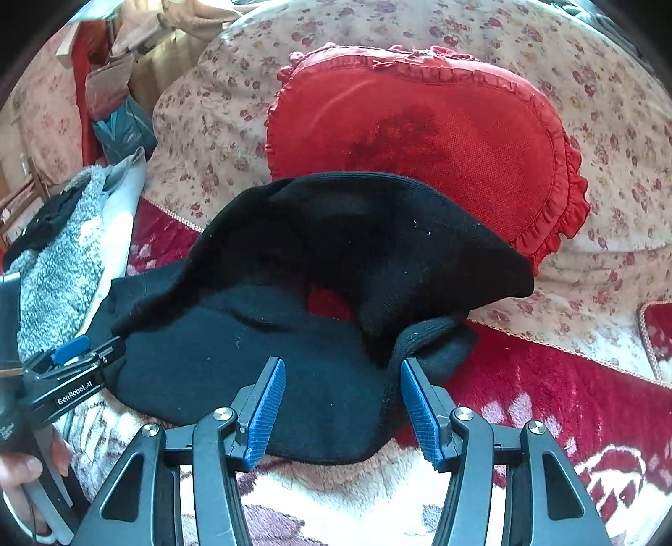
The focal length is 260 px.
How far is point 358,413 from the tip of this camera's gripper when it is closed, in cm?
4.6

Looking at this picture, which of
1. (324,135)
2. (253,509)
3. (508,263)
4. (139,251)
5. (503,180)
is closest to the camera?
(253,509)

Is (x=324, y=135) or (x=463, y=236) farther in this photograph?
(x=324, y=135)

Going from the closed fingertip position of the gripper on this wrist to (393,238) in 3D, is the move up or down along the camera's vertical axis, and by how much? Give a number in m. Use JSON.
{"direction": "up", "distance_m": 0.079}

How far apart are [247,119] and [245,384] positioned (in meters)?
0.488

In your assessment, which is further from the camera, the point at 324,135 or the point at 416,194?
the point at 324,135

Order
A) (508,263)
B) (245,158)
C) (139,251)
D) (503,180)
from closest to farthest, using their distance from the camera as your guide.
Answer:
(508,263) → (503,180) → (139,251) → (245,158)

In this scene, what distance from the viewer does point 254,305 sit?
0.225m

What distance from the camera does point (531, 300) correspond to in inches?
10.55

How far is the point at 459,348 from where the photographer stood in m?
0.165

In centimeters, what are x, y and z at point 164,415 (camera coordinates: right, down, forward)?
(-13.3, 9.0, 15.0)

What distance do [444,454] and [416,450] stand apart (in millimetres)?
95

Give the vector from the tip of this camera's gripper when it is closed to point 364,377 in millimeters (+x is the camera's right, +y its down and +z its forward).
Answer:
(18, 19, 45)

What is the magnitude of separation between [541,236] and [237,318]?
1.085ft

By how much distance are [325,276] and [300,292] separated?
0.028 meters

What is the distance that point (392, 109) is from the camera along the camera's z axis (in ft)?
0.662

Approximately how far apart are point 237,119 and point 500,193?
48.4 cm

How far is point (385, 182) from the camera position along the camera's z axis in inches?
6.77

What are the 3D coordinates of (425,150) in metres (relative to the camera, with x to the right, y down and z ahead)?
(0.084, -0.142, 0.211)

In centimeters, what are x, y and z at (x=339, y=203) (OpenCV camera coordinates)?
(0.2, -7.6, 19.8)

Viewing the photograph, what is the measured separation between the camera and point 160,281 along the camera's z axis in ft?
0.832

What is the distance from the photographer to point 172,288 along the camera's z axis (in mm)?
216

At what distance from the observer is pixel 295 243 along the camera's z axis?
0.808ft

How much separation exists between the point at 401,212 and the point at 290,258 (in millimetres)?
124

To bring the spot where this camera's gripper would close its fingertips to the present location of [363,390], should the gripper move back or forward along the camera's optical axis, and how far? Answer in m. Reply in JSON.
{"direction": "forward", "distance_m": 0.038}

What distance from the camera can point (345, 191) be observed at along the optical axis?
192mm

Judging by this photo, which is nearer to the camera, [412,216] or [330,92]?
[412,216]
